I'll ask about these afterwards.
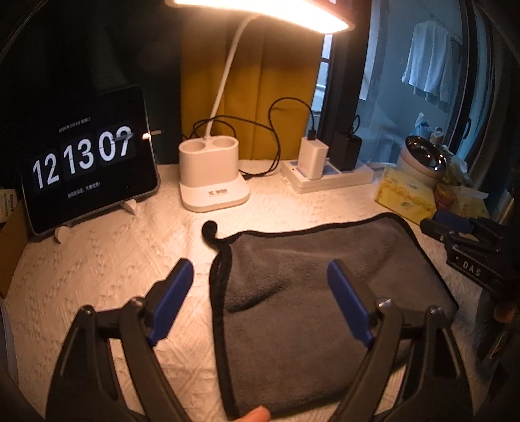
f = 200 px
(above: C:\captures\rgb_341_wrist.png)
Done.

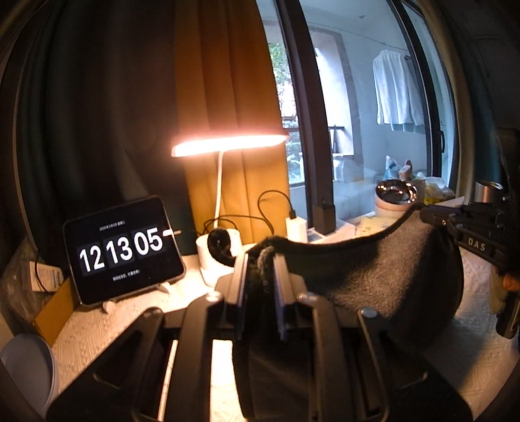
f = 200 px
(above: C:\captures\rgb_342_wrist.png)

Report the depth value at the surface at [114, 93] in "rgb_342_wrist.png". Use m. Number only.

0.270

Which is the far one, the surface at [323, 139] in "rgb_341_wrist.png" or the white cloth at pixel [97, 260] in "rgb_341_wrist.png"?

surface at [323, 139] in "rgb_341_wrist.png"

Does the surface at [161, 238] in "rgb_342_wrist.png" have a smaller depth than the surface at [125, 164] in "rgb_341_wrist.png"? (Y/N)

N

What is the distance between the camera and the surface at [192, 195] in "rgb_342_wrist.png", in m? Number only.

0.428

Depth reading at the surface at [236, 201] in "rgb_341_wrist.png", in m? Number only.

0.286

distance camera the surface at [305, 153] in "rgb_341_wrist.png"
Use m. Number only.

0.307

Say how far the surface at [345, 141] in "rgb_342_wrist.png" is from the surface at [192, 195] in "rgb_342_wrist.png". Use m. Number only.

2.263

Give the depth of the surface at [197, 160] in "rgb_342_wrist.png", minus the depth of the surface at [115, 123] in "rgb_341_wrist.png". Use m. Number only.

0.177

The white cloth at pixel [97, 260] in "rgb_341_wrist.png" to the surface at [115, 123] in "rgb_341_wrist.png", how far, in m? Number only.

0.197

